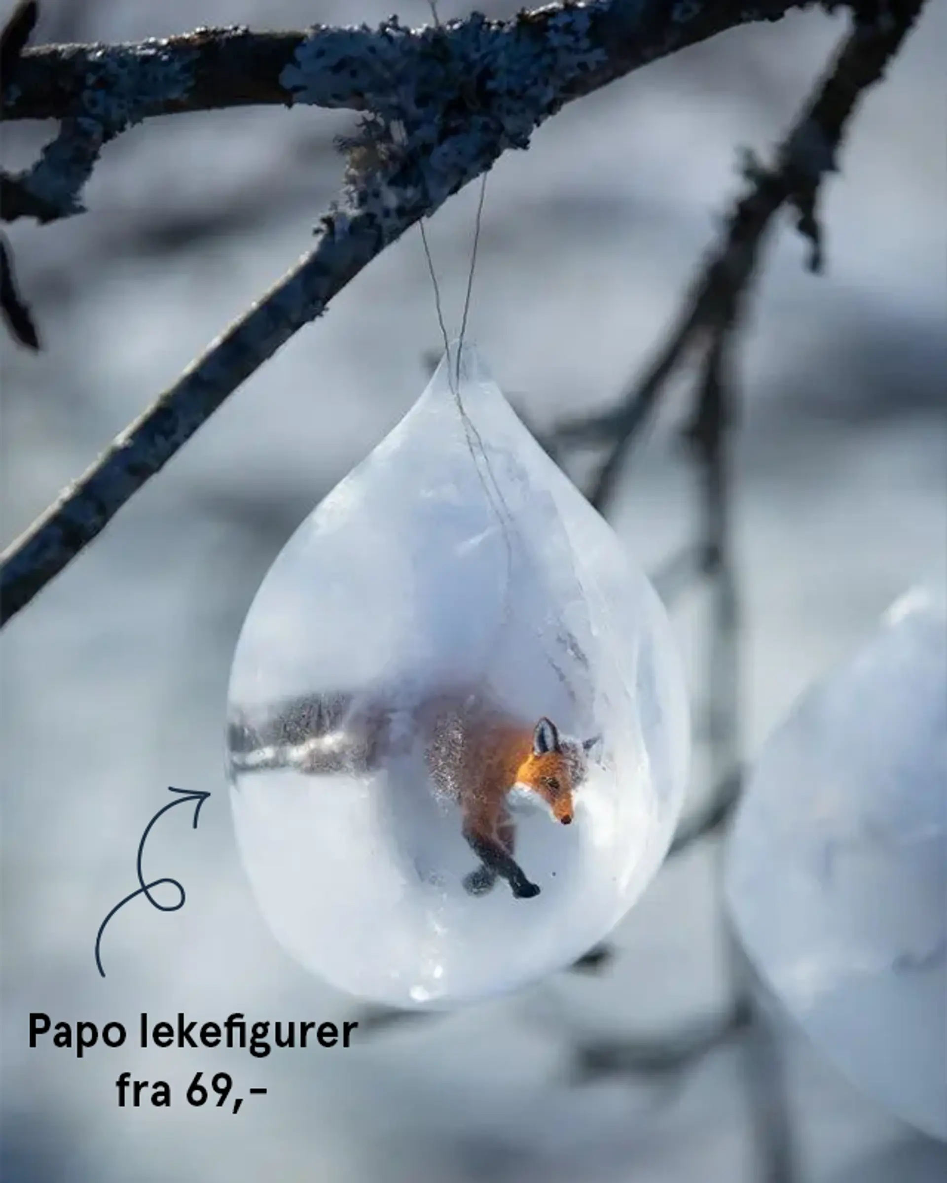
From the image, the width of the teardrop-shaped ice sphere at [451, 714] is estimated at 0.114 meters.
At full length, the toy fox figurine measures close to 0.084 meters.
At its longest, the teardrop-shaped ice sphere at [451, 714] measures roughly 0.162 meters.
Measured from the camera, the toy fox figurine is 0.610 meters away.
